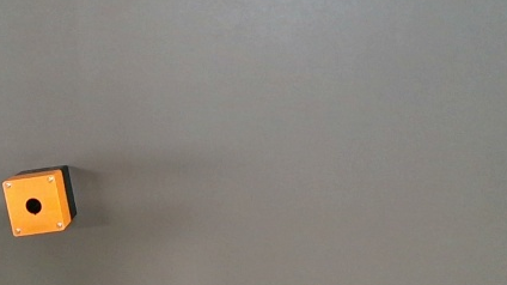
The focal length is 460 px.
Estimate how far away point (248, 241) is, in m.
0.69
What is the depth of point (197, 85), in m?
0.66
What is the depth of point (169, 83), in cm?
65.6
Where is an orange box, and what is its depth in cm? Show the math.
Pixel: (37, 195)
Edge pixels: (7, 208), (72, 195)
Span in pixels = √((72 − 7)² + (208 − 195)²) = 66 px
Physical span ≈ 8.6 cm
Depth = focal length × physical span / span in pixels = 460 × 8.6 / 66 = 59.9 cm
